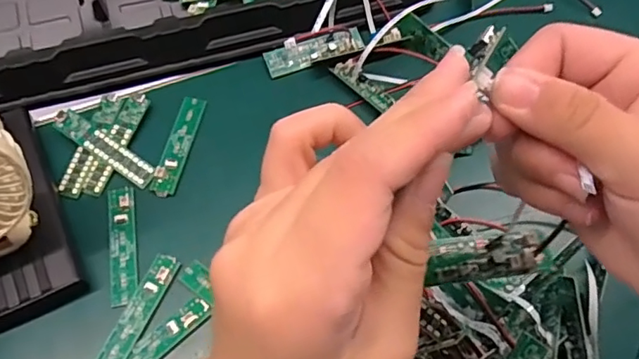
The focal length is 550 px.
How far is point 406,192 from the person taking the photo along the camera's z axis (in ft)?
0.479

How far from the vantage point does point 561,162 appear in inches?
6.84

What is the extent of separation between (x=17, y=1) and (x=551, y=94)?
18.01 inches

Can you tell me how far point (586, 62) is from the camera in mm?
176

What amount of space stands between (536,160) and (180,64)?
0.323 m

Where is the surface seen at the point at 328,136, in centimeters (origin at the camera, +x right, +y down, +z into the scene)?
(0.3, -1.4, 17.3)

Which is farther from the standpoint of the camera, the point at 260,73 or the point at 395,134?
the point at 260,73

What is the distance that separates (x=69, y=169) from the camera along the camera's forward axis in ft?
1.303

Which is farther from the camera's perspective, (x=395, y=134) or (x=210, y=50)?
(x=210, y=50)

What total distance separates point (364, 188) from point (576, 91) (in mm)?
79

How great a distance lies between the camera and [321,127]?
0.172m

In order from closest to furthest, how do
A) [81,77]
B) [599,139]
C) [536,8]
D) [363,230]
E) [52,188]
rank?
1. [363,230]
2. [599,139]
3. [52,188]
4. [81,77]
5. [536,8]

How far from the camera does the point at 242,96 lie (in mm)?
436

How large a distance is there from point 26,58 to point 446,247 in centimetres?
33.0

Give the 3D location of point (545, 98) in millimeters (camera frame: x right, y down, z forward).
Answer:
(69, -25, 167)

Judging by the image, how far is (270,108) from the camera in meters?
0.435

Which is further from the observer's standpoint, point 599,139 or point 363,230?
point 599,139

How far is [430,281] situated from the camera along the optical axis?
256 mm

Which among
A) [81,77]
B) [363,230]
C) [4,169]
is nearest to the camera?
[363,230]

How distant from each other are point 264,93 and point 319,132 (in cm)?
27.6

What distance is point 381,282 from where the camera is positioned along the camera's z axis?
0.148m

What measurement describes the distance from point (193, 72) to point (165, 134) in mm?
59

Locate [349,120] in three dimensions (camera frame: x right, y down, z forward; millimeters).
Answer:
(9, -19, 173)
